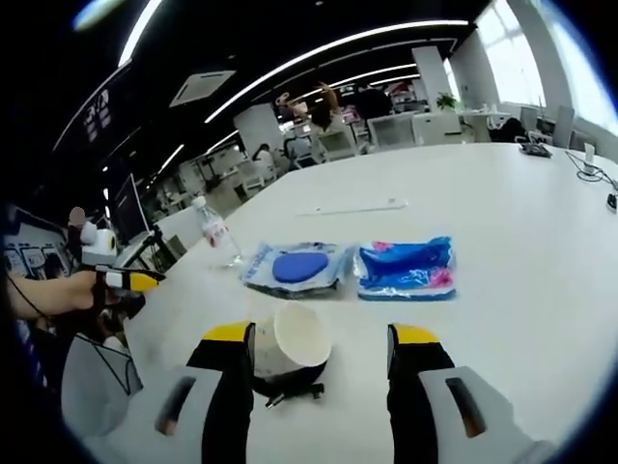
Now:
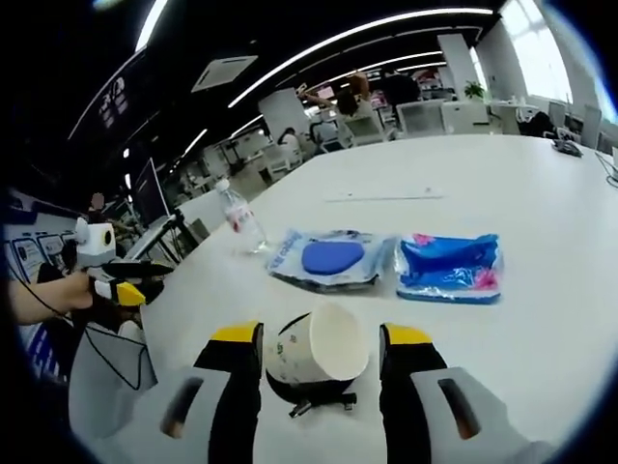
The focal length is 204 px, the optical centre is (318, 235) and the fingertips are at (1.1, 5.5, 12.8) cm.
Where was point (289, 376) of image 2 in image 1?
[263, 369]
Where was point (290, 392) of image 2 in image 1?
[266, 387]
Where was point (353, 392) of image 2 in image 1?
[321, 383]
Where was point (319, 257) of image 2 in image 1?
[288, 267]
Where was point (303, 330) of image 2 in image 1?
[269, 324]
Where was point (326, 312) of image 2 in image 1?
[289, 309]
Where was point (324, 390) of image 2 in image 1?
[295, 381]
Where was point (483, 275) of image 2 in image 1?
[438, 274]
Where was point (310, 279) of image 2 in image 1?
[280, 287]
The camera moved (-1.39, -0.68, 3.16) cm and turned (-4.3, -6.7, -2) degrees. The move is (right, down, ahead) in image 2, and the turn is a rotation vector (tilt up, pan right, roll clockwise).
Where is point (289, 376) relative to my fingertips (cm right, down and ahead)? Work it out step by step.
Match in image 1: (263, 369)
Lens distortion: noticeable, but triangulation still works here
With the camera's turn undone = (263, 369) rotated by (4.3, 6.7, 2) degrees = (286, 344)
Shift in y = 344 - 376 = -32 px
Pixels from centre = 344 - 235 = 109 px
Depth = (focal length * move down - pixels from centre * move ahead) / shift = (204 * (-0.68) - 109 * 3.16) / (-32) = (-138.72 - 344.44) / (-32) = -483.16 / (-32) = 15.1 cm
Right of the camera ≈ -2.6 cm
Down from the camera ≈ 12.7 cm
From the fingertips = (right, down, depth) - fingertips = (-2.6, 12.7, 15.1) - (1.1, 5.5, 12.8) = (-3.7, 7.2, 2.3) cm
Between the fingers? no
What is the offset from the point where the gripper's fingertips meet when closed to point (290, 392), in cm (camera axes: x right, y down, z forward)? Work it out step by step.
Match in image 1: (266, 387)
Lens distortion: noticeable, but triangulation still works here
With the camera's turn undone = (266, 387) rotated by (4.3, 6.7, 2) degrees = (288, 360)
Shift in y = 360 - 392 = -32 px
Pixels from centre = 360 - 235 = 125 px
Depth = (focal length * move down - pixels from centre * move ahead) / shift = (204 * (-0.68) - 125 * 3.16) / (-32) = (-138.72 - 395) / (-32) = -533.72 / (-32) = 16.7 cm
Right of the camera ≈ -3.0 cm
Down from the camera ≈ 16.6 cm
From the fingertips = (right, down, depth) - fingertips = (-3.0, 16.6, 16.7) - (1.1, 5.5, 12.8) = (-4.1, 11.1, 3.9) cm
Between the fingers? no
